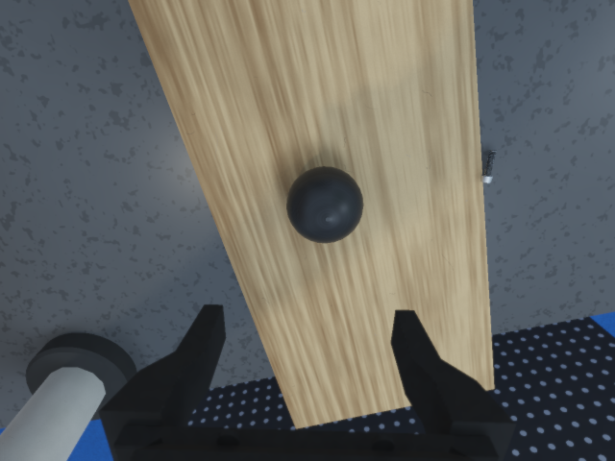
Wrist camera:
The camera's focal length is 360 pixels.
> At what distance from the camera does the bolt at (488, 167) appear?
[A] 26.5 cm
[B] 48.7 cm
A
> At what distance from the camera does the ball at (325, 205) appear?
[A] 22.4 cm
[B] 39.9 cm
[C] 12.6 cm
A
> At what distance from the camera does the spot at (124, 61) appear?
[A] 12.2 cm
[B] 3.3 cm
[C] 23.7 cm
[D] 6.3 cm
C
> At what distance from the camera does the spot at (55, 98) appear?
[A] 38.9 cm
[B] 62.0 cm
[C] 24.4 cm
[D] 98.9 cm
C
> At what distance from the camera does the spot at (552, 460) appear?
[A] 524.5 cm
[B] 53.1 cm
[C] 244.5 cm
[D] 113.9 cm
B
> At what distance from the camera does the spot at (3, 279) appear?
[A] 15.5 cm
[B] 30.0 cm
B
